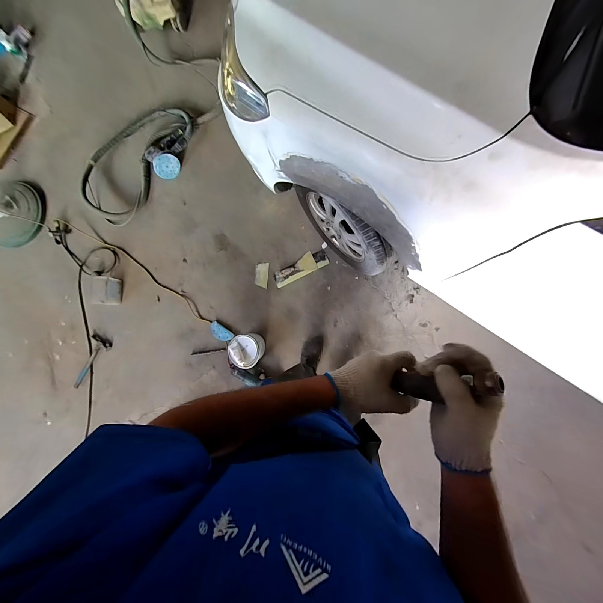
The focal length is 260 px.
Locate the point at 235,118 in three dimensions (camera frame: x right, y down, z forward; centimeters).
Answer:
(-23.1, -63.8, 89.8)

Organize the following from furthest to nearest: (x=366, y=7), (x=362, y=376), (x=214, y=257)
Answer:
(x=214, y=257)
(x=366, y=7)
(x=362, y=376)

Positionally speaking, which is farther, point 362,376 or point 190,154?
point 190,154

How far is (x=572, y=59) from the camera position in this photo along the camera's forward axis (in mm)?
494

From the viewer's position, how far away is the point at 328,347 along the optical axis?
134.1cm

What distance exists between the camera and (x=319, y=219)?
1238 millimetres

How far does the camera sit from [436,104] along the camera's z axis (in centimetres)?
52.3

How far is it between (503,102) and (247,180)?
1.263 metres

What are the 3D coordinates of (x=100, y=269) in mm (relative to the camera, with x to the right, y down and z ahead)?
(-1117, -180, 1429)

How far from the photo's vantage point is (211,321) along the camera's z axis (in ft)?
4.567

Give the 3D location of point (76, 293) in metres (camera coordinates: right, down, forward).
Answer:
(-1.287, -0.048, 1.471)

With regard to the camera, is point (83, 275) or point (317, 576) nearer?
point (317, 576)

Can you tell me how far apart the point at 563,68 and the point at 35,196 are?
229.8 cm

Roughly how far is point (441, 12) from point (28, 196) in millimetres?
2100

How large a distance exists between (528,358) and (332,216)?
988mm

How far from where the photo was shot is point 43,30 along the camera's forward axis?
5.335ft

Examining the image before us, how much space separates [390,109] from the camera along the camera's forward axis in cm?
56.2

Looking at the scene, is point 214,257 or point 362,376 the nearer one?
point 362,376

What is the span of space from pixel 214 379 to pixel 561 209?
143.2 centimetres

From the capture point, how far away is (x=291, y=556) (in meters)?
0.168

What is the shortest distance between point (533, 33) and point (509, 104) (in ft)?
0.496

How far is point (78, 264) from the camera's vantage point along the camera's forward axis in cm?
144.8

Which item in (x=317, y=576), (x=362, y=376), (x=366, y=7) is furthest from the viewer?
(x=366, y=7)
